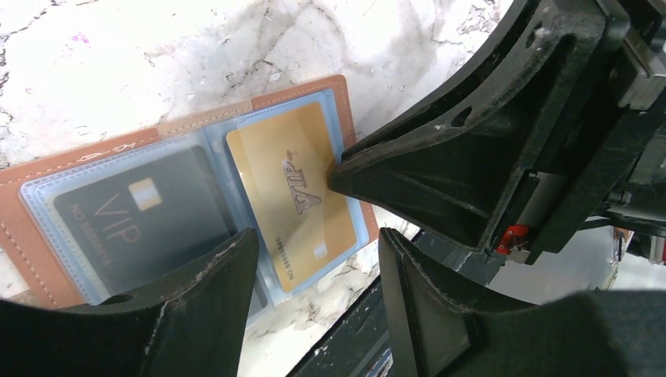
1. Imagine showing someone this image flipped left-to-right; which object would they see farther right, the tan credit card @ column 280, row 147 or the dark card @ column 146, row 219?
the dark card
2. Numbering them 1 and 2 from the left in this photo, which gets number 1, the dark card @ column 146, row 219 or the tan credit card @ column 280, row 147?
the dark card
